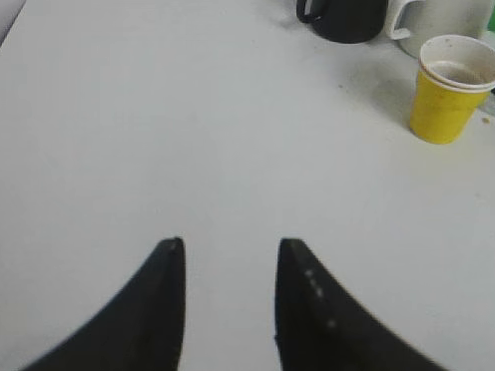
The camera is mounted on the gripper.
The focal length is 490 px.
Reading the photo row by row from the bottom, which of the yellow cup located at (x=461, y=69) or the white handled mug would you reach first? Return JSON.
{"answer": "the yellow cup"}
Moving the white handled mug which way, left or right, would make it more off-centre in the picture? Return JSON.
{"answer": "right"}
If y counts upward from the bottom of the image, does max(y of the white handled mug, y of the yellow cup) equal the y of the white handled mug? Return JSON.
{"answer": "yes"}
